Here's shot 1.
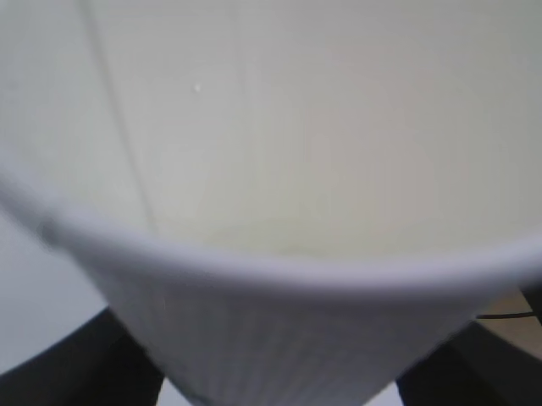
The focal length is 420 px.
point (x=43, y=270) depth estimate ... 0.358 metres.
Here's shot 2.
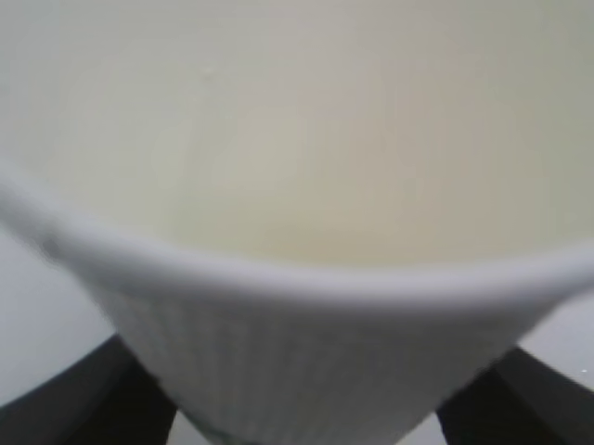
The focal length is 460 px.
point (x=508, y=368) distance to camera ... 0.082 metres.
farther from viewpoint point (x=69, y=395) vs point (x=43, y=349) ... Point (x=43, y=349).
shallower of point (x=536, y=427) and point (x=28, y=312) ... Point (x=536, y=427).
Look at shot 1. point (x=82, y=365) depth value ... 0.073 metres.
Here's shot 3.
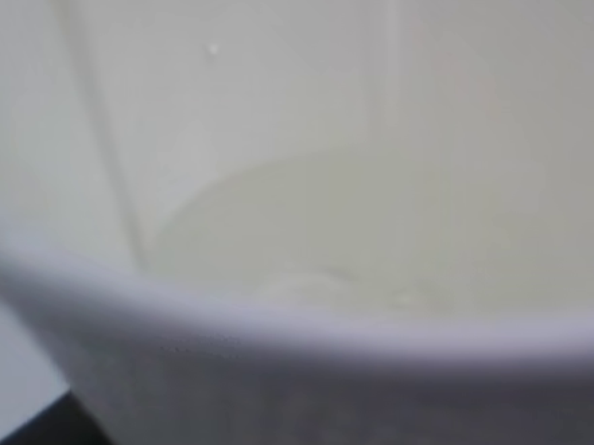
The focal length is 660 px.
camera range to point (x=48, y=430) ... 0.087 metres.
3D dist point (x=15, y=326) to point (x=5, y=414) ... 0.049 metres.
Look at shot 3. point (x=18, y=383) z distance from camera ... 0.331 metres.
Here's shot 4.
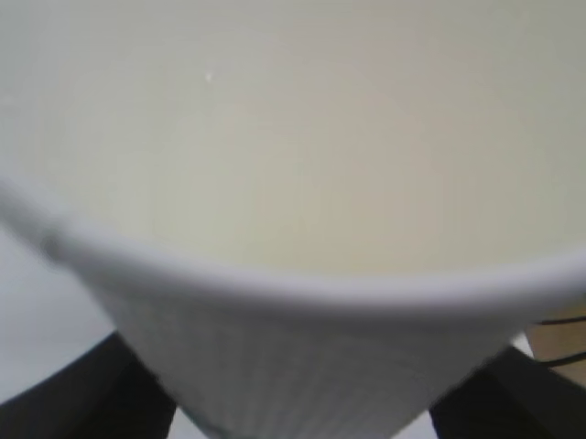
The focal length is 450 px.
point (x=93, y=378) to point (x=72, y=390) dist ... 0.004 metres.
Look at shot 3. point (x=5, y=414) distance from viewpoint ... 0.320 metres.
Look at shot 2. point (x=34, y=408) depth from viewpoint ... 0.070 metres.
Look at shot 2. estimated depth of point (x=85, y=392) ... 0.075 metres.
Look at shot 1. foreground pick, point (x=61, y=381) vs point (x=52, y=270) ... Point (x=61, y=381).
